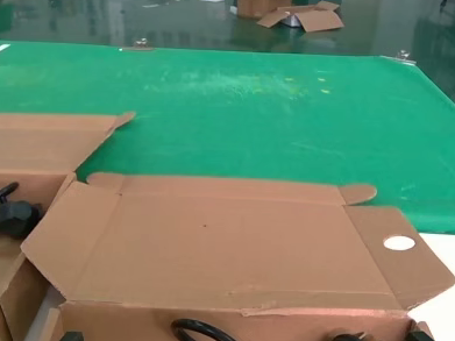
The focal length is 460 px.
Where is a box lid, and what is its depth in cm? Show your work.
Pixel: (247, 246)
Edges: (31, 236), (433, 254)
Span in the image = sqrt((433 - 31)**2 + (254 - 236)**2) = 402 px
Physical span ~ 31.1 cm
Depth = focal length * physical span / span in the image = 460 * 31.1 / 402 = 35.6 cm
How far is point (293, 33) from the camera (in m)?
3.609
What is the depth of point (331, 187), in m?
0.485
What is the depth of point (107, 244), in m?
0.373
